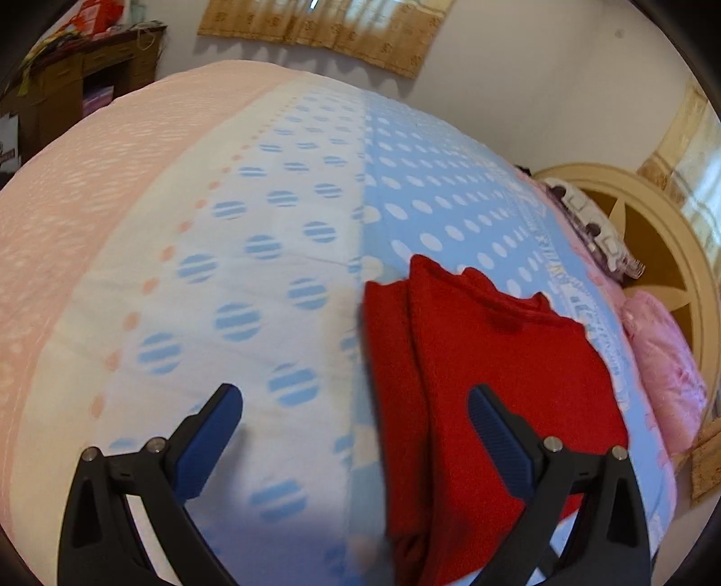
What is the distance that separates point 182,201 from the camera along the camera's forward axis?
20.2 centimetres

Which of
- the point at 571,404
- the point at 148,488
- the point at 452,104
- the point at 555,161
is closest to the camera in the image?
the point at 148,488

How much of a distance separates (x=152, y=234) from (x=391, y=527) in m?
0.265

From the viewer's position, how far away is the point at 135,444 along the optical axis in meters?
0.100

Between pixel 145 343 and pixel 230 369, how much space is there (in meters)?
0.059

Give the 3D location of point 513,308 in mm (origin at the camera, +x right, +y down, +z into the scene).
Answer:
(177, 1, 266)

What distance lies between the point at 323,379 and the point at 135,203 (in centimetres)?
22.7

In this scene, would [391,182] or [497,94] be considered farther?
[497,94]

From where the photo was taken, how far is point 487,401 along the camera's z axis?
0.092 meters

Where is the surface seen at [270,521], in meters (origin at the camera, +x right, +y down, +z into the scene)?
(-0.043, 0.112, 0.107)

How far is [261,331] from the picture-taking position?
17.1 centimetres

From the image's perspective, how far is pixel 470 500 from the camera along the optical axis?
0.128 m

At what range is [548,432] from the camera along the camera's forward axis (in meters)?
0.191

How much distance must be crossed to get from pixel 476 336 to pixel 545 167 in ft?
6.237

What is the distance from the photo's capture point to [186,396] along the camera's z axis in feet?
0.423

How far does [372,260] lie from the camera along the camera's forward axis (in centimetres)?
24.4

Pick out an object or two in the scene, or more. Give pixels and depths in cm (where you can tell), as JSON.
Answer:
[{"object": "spotted bedspread", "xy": [253, 235], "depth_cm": 21.3}, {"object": "pink pillow", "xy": [663, 360]}, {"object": "red folded garment", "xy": [495, 369], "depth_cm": 21.8}, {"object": "cluttered wooden desk", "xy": [90, 67]}, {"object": "round wooden headboard", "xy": [653, 235]}, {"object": "patterned pillow", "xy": [594, 225]}]

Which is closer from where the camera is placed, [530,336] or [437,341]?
[437,341]
